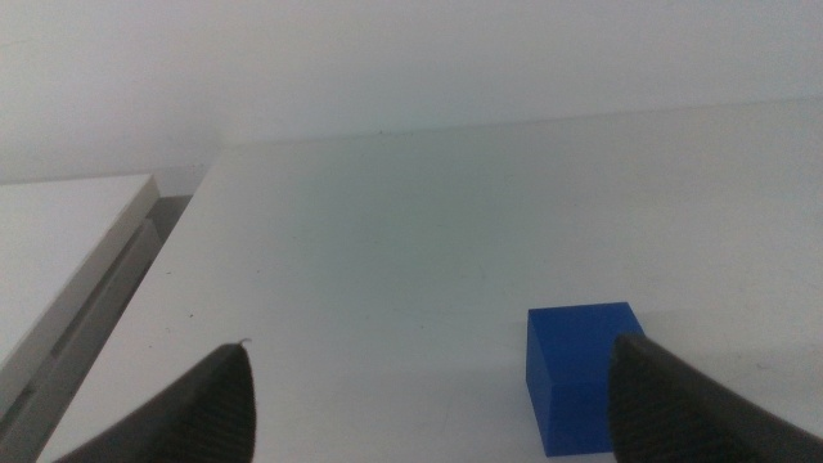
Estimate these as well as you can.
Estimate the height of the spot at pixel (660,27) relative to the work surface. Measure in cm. 8.4
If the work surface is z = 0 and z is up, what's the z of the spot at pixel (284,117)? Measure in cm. 2.8
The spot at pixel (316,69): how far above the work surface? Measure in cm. 7.5
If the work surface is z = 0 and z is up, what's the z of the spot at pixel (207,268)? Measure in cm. 0.0
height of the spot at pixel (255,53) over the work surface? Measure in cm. 9.6
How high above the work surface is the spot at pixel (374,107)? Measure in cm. 3.0
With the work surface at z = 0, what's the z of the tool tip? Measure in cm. 16.2
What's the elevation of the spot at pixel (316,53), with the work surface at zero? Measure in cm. 9.1
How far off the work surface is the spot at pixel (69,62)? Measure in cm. 10.4
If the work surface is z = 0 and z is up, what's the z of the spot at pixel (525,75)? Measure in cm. 4.9
